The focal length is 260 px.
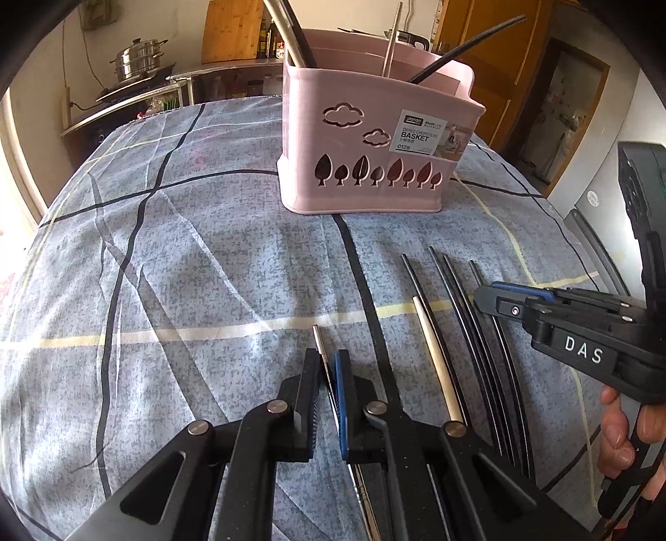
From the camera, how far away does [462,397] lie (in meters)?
0.122

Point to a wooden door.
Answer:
[495,70]

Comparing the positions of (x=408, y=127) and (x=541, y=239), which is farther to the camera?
(x=541, y=239)

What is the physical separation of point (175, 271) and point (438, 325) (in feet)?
0.557

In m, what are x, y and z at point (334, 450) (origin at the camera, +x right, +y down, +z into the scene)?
(0.002, 0.074, 0.103)

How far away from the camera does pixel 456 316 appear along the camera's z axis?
0.502 feet

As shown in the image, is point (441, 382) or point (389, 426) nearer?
point (389, 426)

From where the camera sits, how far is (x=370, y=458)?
6.6cm

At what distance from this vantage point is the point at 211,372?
115mm

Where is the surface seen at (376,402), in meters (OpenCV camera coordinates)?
(0.016, 0.038, 0.081)

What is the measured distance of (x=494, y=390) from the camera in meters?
0.126

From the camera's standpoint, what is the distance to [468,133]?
15.0 centimetres

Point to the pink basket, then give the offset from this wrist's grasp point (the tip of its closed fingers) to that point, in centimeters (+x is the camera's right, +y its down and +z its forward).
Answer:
(376, 137), offset (3.2, -13.9, 1.8)

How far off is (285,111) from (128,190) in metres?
0.175

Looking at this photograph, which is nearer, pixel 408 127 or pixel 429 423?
pixel 429 423

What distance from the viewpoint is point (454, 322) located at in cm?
15.0

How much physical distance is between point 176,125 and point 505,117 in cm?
185.2

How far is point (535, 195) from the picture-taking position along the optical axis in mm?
295

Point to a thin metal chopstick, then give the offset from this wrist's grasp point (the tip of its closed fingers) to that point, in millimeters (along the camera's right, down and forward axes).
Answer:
(321,345), offset (-4, -7, 1)

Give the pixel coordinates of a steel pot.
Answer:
(137, 58)

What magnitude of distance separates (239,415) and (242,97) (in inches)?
59.62
